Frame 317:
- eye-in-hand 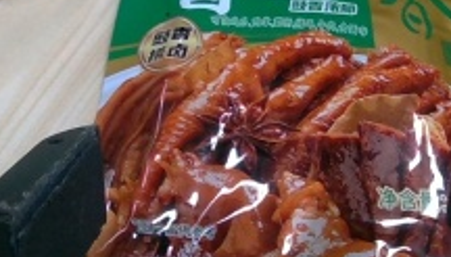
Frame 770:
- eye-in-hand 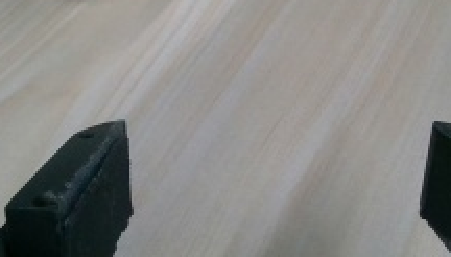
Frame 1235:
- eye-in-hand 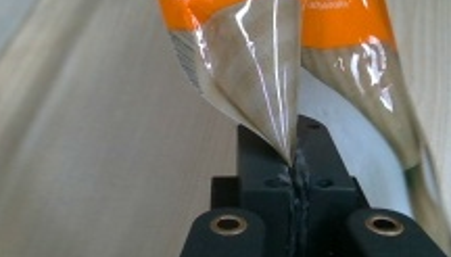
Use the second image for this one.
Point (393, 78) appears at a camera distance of 179 millimetres.
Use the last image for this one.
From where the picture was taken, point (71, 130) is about 194 millimetres away.
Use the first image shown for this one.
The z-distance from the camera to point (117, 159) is 151 millimetres.
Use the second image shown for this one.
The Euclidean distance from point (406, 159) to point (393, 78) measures 36 millimetres.
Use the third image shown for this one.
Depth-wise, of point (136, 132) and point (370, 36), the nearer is point (370, 36).
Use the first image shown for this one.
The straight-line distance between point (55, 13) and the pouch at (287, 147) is 116 millimetres.
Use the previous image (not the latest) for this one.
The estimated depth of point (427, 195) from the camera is 95 millimetres.
